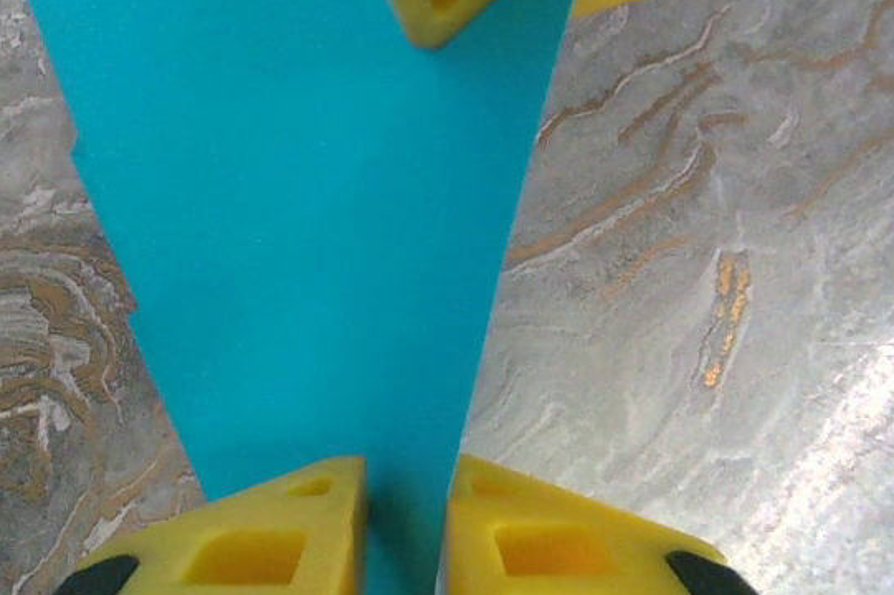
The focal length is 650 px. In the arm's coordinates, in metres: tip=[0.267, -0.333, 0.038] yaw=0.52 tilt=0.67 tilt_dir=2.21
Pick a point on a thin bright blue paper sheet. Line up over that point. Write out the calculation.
Thin bright blue paper sheet: pixel (304, 179)
Going straight down, the gripper lands at: (397, 491)
Gap right in the picture ≈ -0.017 m
Gap up in the picture ≈ 0.051 m
Picture right, in the arm's axes = (cos(yaw), sin(yaw)) = (cos(0.52), sin(0.52)) = (0.868, 0.497)
Picture up, in the arm's axes = (-sin(yaw), cos(yaw)) = (-0.497, 0.868)
Move = gap right × picture right + gap up × picture up = -0.017 × (0.868, 0.497) + 0.051 × (-0.497, 0.868) = (-0.040, 0.036) m
Target = tip + move = (0.267, -0.333) + (-0.040, 0.036) = (0.227, -0.297) m
Distance to move = √((-0.040)² + 0.036²) = 0.054 m
Already lined up (within 0.02 m)? 0.054 ≥ 0.02, so no
